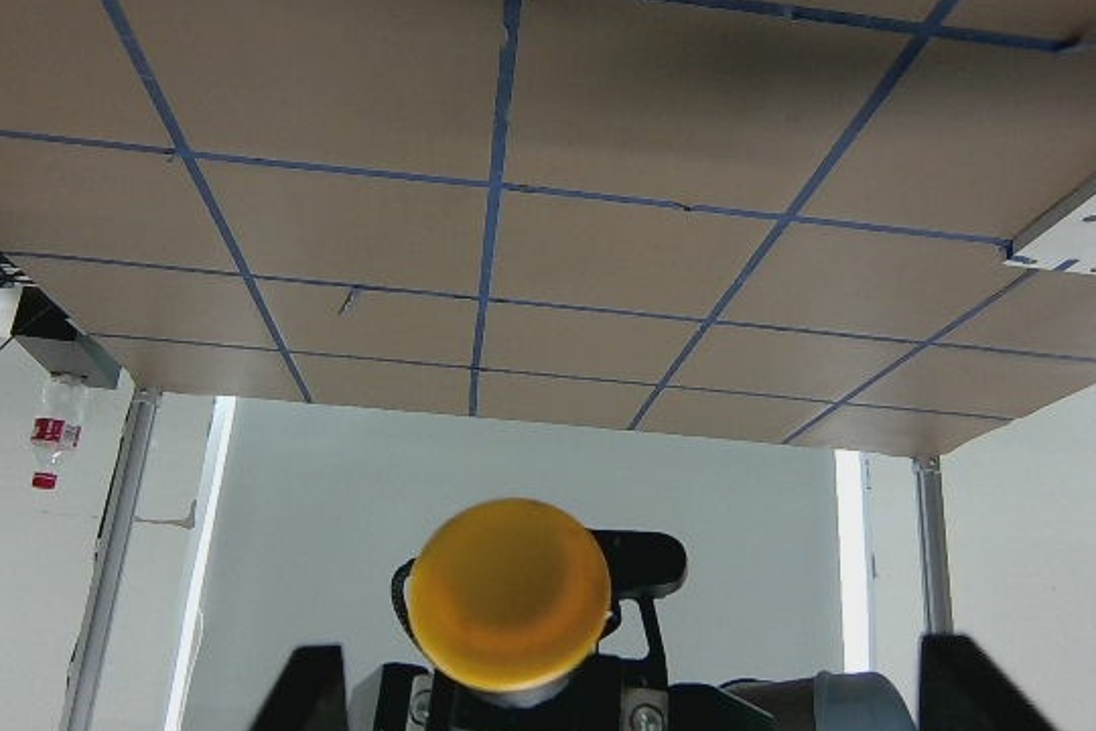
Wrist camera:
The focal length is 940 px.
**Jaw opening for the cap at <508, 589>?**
I'd estimate 4.0 cm.

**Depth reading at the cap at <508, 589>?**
About 18.3 cm.

